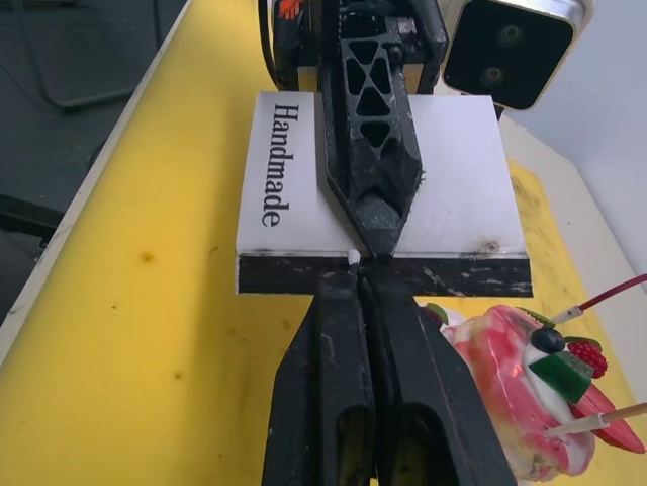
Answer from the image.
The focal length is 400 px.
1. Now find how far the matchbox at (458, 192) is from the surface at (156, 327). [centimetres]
13.6 centimetres
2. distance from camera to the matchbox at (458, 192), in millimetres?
119 millimetres
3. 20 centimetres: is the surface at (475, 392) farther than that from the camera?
no
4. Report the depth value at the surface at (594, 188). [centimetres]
78.6 centimetres
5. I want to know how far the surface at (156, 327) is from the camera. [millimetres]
172 millimetres
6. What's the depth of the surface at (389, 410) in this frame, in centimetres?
6.1 centimetres
